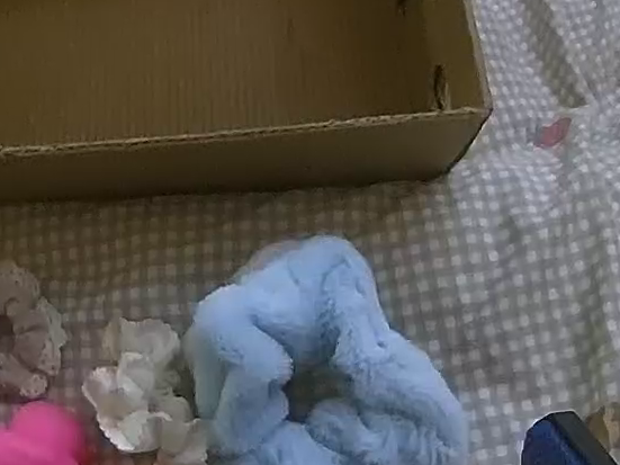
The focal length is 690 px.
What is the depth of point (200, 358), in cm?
20.6
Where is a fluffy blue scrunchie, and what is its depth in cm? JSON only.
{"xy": [325, 400], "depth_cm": 20.8}
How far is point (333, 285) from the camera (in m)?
0.212
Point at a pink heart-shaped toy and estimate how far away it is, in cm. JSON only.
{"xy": [21, 462], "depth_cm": 20.6}
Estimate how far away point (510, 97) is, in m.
0.316
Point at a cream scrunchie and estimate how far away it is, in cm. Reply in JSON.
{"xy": [140, 394], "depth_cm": 21.7}
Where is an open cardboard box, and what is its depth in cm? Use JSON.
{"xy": [123, 163], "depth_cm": 24.0}
